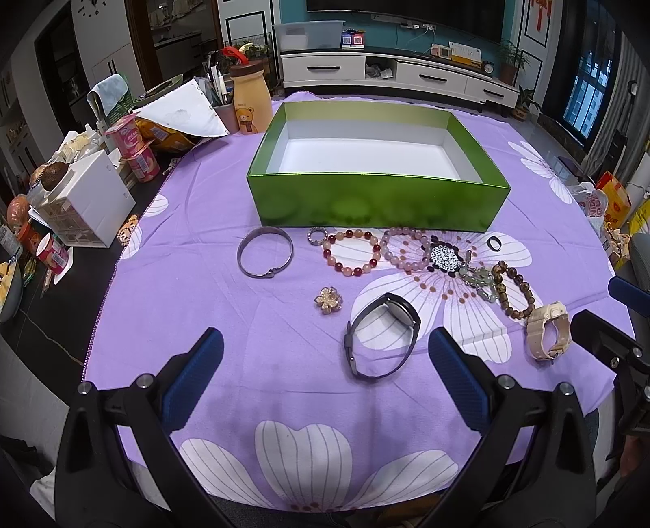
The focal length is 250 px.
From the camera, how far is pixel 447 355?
0.290ft

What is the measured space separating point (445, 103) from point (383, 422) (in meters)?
2.24

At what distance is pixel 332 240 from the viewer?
26.4 centimetres

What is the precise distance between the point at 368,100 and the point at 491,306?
332 millimetres

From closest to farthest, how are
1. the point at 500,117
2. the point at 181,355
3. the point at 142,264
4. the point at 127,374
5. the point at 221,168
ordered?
the point at 181,355 → the point at 127,374 → the point at 142,264 → the point at 221,168 → the point at 500,117

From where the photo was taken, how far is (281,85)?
63.91 inches

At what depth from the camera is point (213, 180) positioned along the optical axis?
338 mm

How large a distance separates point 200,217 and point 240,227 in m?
0.07

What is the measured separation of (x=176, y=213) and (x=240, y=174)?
11.1 cm

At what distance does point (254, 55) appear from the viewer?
138.7 cm

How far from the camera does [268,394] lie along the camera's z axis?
7.03 inches

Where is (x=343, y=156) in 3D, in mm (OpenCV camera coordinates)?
(28, -152, 356)

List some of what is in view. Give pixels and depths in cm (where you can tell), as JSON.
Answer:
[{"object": "green box", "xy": [377, 199], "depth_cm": 23.8}, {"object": "silver bangle", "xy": [265, 256]}, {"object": "black ring", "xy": [494, 243]}, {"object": "black watch", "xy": [383, 337], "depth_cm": 20.5}, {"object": "purple floral cloth", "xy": [227, 308], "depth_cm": 22.3}]

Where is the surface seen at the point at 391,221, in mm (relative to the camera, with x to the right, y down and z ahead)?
(73, -39, 265)

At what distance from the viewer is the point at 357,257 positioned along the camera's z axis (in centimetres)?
25.3

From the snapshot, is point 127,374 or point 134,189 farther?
point 134,189

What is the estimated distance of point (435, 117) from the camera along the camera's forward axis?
0.33 metres

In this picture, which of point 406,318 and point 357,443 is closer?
point 357,443
